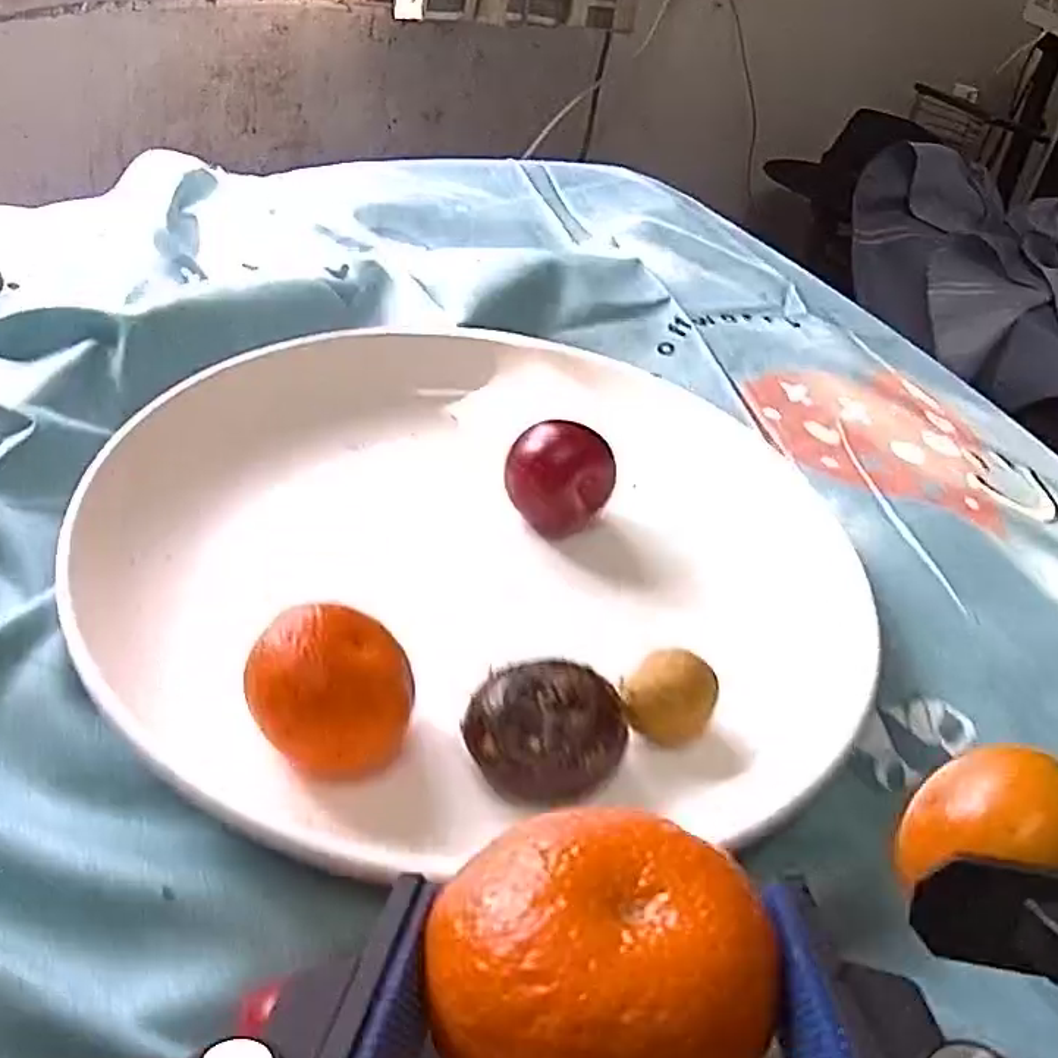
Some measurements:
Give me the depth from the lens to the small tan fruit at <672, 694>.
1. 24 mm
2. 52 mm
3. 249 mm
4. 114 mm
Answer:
3
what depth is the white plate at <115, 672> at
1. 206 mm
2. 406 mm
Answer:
1
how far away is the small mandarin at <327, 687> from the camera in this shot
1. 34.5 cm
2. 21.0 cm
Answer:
2
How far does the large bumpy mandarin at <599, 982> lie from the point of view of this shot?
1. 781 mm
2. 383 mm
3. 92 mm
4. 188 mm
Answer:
3
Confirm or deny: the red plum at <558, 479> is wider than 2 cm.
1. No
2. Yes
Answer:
2
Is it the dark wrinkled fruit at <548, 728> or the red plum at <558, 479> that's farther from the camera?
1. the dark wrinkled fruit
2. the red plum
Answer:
2
